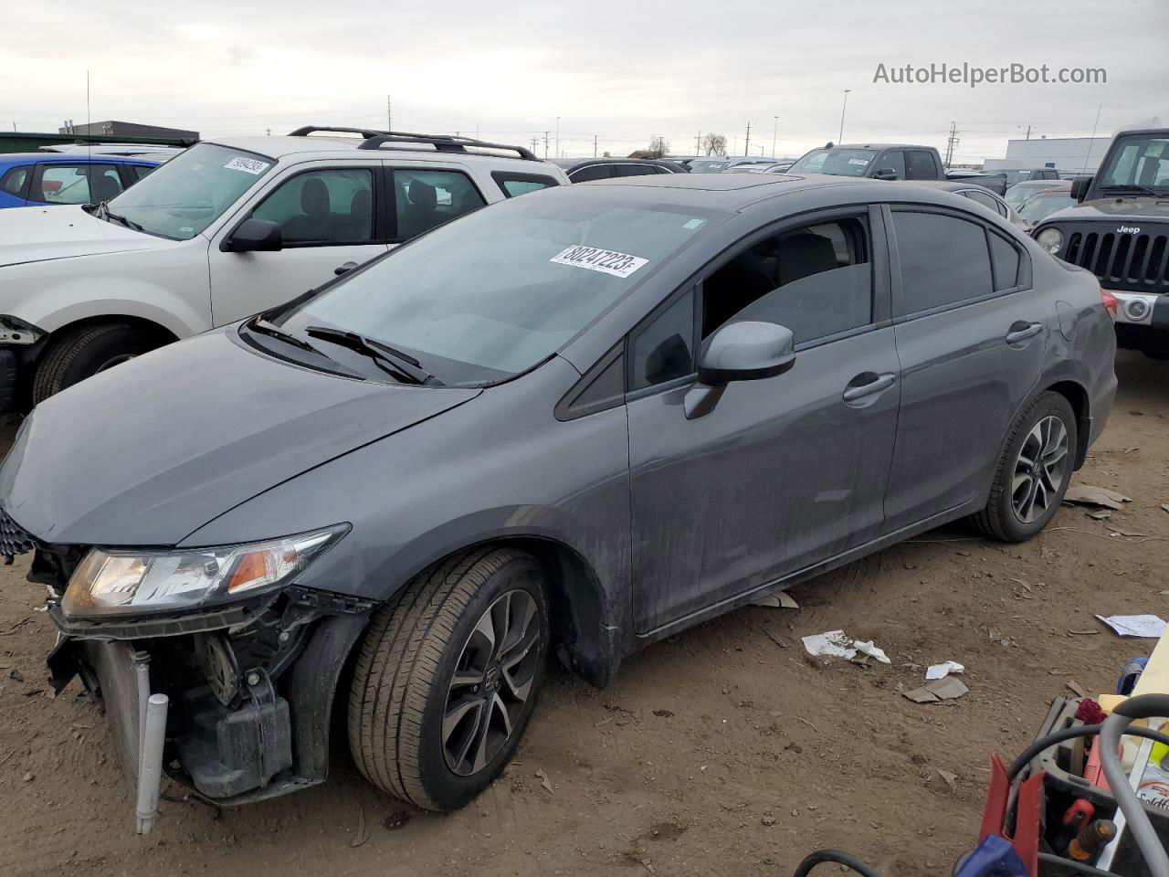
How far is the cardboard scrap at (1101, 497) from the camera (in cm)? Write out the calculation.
Edge pixels: (1066, 493), (1131, 501)
Actual size ≈ 36.4 cm
Apparent size = sqrt((1131 - 1066)^2 + (501 - 493)^2) = 65 px
Focal length ≈ 980 px
Depth = focal length * actual size / apparent size = 980 * 36.4 / 65 = 548.8 cm
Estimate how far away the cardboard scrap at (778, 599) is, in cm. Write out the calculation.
Edge pixels: (752, 604), (799, 607)
Actual size ≈ 19.5 cm
Apparent size = sqrt((799 - 752)^2 + (607 - 604)^2) = 47 px
Depth = focal length * actual size / apparent size = 980 * 19.5 / 47 = 406.6 cm
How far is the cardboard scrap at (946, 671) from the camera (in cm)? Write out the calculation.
Edge pixels: (924, 676), (964, 666)
Actual size ≈ 15.4 cm
Apparent size = sqrt((964 - 924)^2 + (676 - 666)^2) = 41 px
Depth = focal length * actual size / apparent size = 980 * 15.4 / 41 = 368.1 cm
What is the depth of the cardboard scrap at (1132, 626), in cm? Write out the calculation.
Edge pixels: (1104, 624), (1168, 624)
Actual size ≈ 26.7 cm
Apparent size = 1168 - 1104 = 64 px
Depth = focal length * actual size / apparent size = 980 * 26.7 / 64 = 408.8 cm
